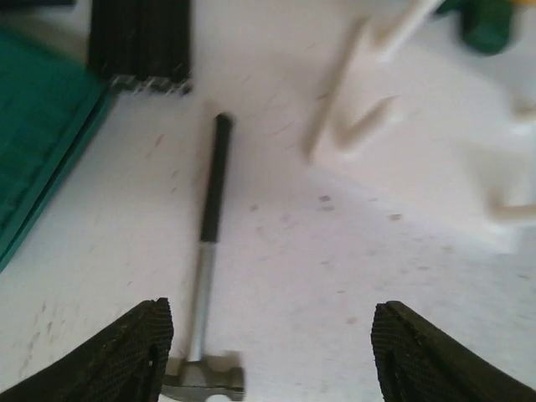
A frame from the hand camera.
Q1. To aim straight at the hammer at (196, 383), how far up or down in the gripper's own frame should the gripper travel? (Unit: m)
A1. down 0.096

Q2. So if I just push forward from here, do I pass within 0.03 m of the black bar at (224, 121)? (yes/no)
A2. no

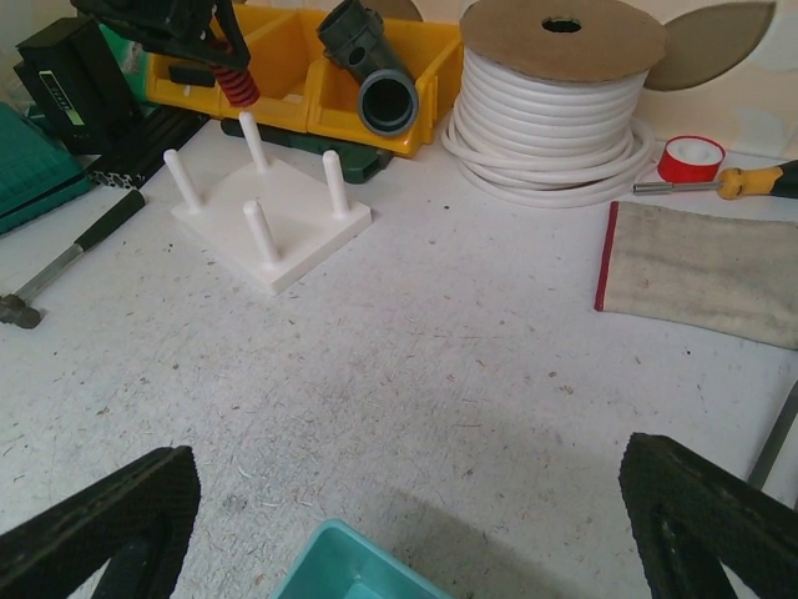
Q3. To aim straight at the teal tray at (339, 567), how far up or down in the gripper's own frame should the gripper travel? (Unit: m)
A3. down 0.147

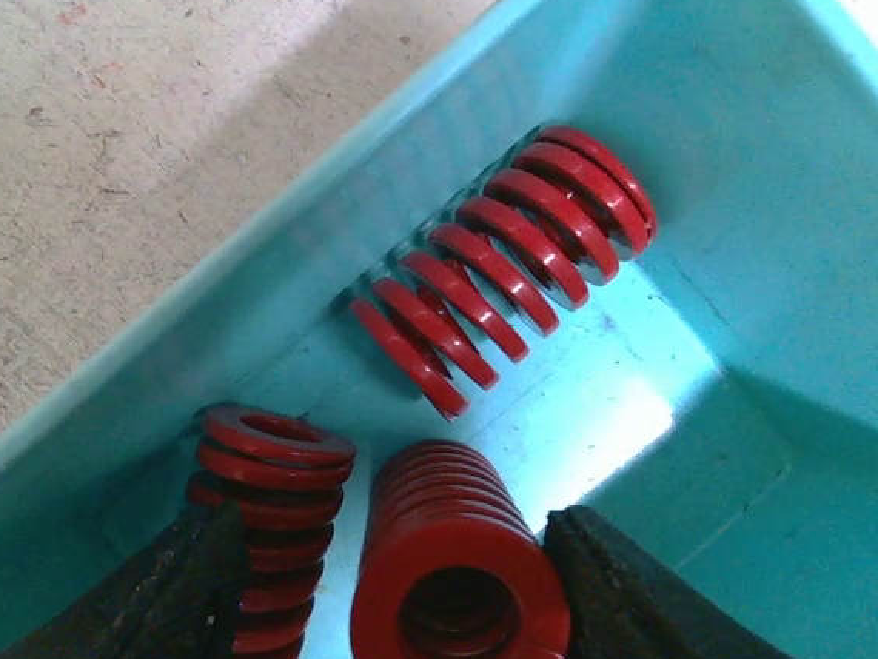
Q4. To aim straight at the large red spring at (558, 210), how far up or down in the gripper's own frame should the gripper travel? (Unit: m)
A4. up 0.047

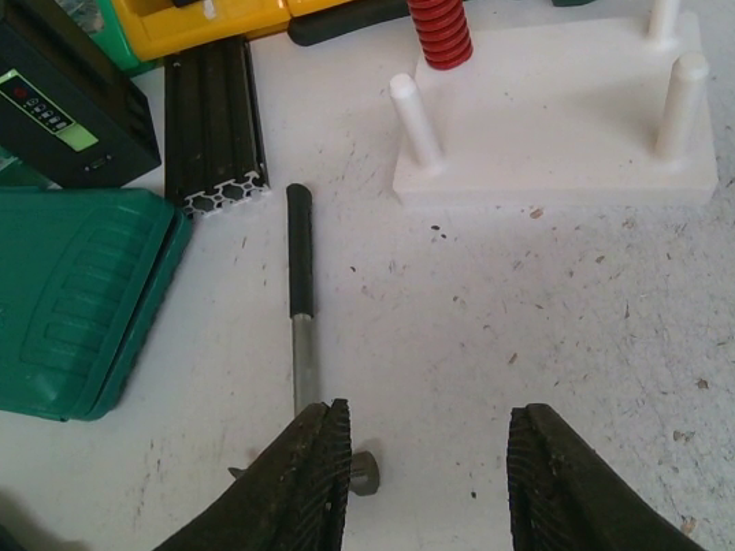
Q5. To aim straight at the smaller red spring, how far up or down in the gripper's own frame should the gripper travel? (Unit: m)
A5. up 0.065

